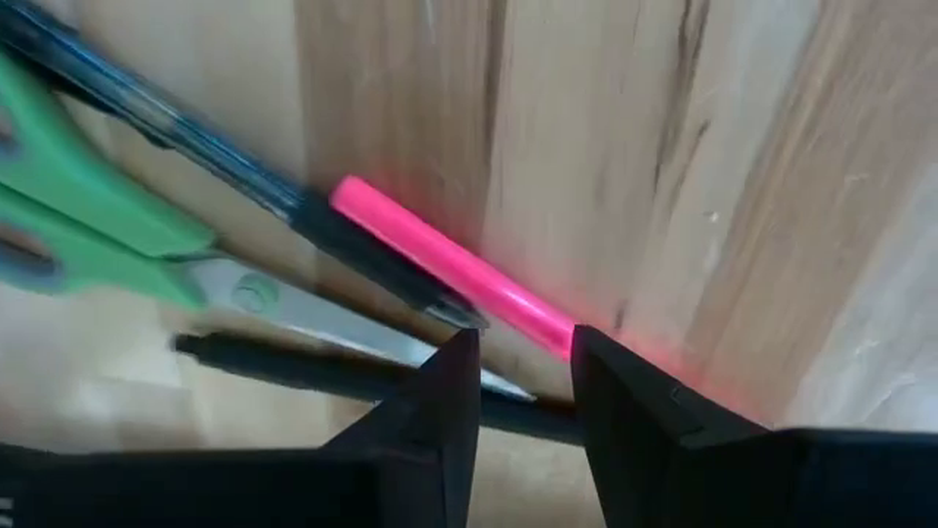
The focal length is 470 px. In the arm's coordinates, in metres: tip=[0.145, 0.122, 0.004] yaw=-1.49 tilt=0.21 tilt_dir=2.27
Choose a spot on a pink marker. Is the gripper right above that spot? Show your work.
Pink marker: pixel (490, 291)
Spot straight below the gripper: (528, 316)
Gap right in the image ≈ -0.009 m
Gap up in the image ≈ 0.007 m
Image right, in the arm's axes = (cos(yaw), sin(yaw)) = (cos(-1.49), sin(-1.49)) = (0.081, -0.997)
Image up, in the arm's axes = (-sin(yaw), cos(yaw)) = (0.997, 0.081)
Move = gap right * image right + gap up * image up = -0.009 * (0.081, -0.997) + 0.007 * (0.997, 0.081) = (0.006, 0.010) m
New position = tip + move = (0.145, 0.122) + (0.006, 0.010) = (0.151, 0.132) m
Distance to move = sqrt(0.006^2 + 0.010^2) = 0.012 m
Lined up (within 0.02 m)? 0.012 < 0.02, so yes
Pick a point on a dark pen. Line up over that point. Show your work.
Dark pen: pixel (40, 41)
Spot straight below the gripper: (528, 316)
Gap right in the image ≈ -0.109 m
Gap up in the image ≈ 0.063 m
Image right, in the arm's axes = (cos(yaw), sin(yaw)) = (cos(-1.49), sin(-1.49)) = (0.081, -0.997)
Image up, in the arm's axes = (-sin(yaw), cos(yaw)) = (0.997, 0.081)
Move = gap right * image right + gap up * image up = -0.109 * (0.081, -0.997) + 0.063 * (0.997, 0.081) = (0.054, 0.114) m
New position = tip + move = (0.145, 0.122) + (0.054, 0.114) = (0.199, 0.236) m
Distance to move = sqrt(0.054^2 + 0.114^2) = 0.126 m
Lined up already (within 0.02 m)? 0.126 >= 0.02, so no
